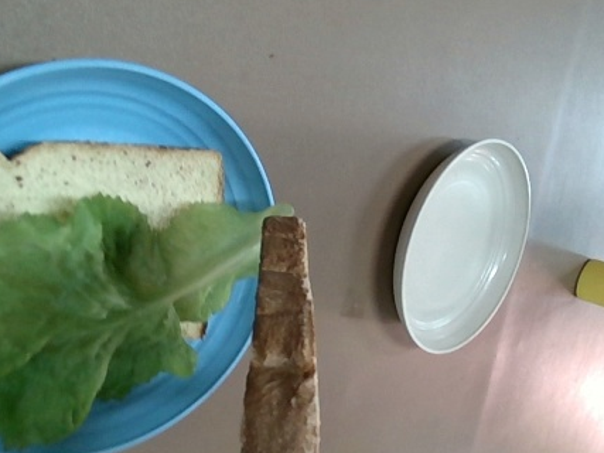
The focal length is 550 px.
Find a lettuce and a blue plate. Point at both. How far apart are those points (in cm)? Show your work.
Lettuce: pixel (62, 309), depth ≈ 24.0 cm
Blue plate: pixel (112, 101), depth ≈ 25.3 cm
Gap across the image ≈ 9.8 cm
Depth gap = 25.3 - 24.0 = 1.3 cm
Total distance = sqrt(gap across the image^2 + depth gap^2) = sqrt(9.8^2 + 1.3^2) = 9.9 cm
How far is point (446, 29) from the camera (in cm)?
41.3
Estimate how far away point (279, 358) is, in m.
0.134
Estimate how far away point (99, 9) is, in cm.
24.7
